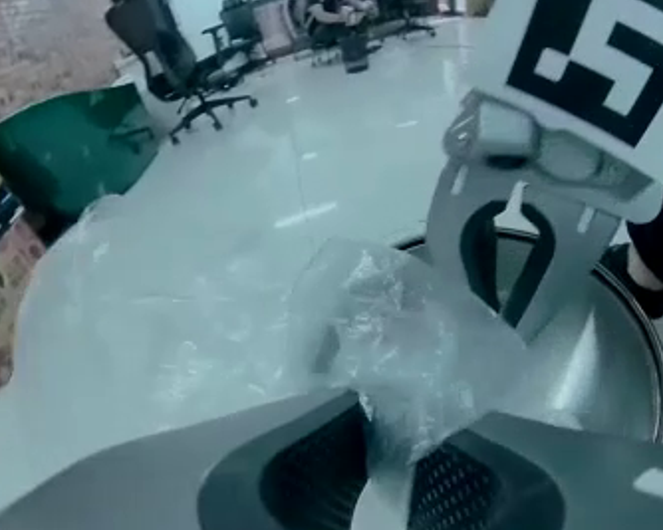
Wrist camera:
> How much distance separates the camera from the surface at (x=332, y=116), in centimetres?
142.2 cm, roughly.
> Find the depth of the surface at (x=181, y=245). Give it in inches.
That's 38.0 in.
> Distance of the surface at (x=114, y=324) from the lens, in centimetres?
The camera is 78.8 cm from the surface at (x=114, y=324).
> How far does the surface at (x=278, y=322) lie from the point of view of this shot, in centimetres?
Approximately 62.7 cm.
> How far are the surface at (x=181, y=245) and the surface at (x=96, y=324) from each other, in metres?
About 0.368 m, straight-line.
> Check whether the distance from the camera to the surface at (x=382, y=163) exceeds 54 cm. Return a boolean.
True
